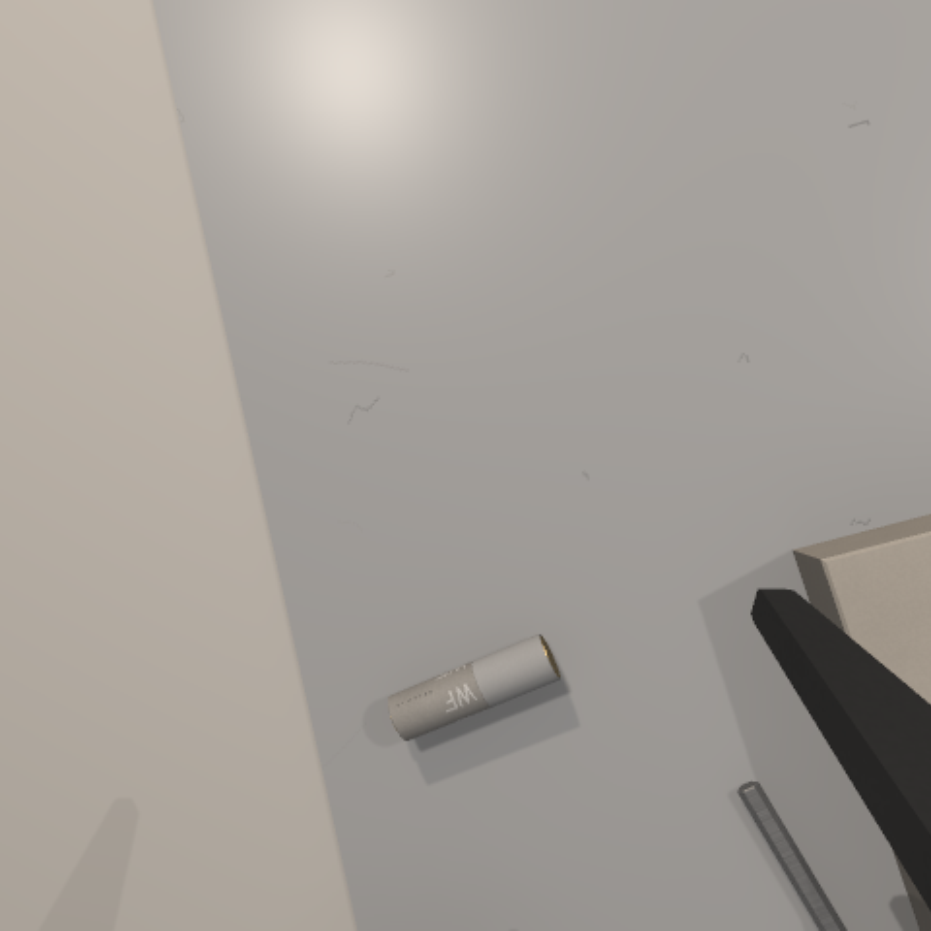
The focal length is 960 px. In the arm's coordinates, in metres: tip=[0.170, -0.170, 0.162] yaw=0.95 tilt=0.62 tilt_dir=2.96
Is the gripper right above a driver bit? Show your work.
Driver bit: at (790, 858)
Where the gripper would land if it went straight down: (489, 533)
Offset right in the image ~ 0.081 m
Offset up in the image ~ -0.089 m
Image right, in the arm's axes = (cos(yaw), sin(yaw)) = (cos(0.95), sin(0.95)) = (0.582, 0.813)
Image up, in the arm's axes = (-sin(yaw), cos(yaw)) = (-0.813, 0.582)
Move = offset right * image right + offset up * image up = 0.081 * (0.582, 0.813) + (-0.089) * (-0.813, 0.582) = (0.119, 0.014) m
New position = tip + move = (0.170, -0.170) + (0.119, 0.014) = (0.289, -0.156) m
Length of the move = sqrt(0.119**2 + 0.014**2) = 0.120 m
Lined up (within 0.02 m)? 0.120 >= 0.02, so no
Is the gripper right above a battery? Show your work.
Battery: at (474, 687)
Where the gripper would land if it went straight down: (489, 533)
Offset right in the image ~ -0.004 m
Offset up in the image ~ -0.045 m
Image right, in the arm's axes = (cos(yaw), sin(yaw)) = (cos(0.95), sin(0.95)) = (0.582, 0.813)
Image up, in the arm's axes = (-sin(yaw), cos(yaw)) = (-0.813, 0.582)
Move = offset right * image right + offset up * image up = -0.004 * (0.582, 0.813) + (-0.045) * (-0.813, 0.582) = (0.034, -0.029) m
New position = tip + move = (0.170, -0.170) + (0.034, -0.029) = (0.204, -0.199) m
Length of the move = sqrt(0.034**2 + (-0.029)**2) = 0.045 m
Lined up (within 0.02 m)? 0.045 >= 0.02, so no
